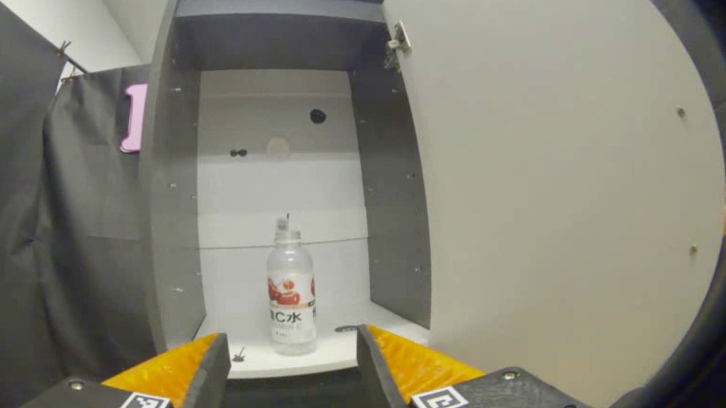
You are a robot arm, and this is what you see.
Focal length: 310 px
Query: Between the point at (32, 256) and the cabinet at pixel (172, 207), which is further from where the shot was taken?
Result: The farther one is the point at (32, 256).
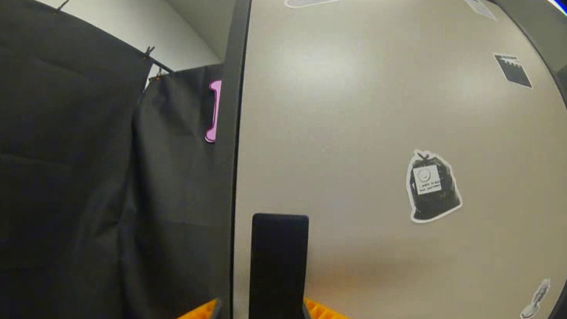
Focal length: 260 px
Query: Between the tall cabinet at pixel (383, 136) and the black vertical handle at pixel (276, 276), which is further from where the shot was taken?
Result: The farther one is the tall cabinet.
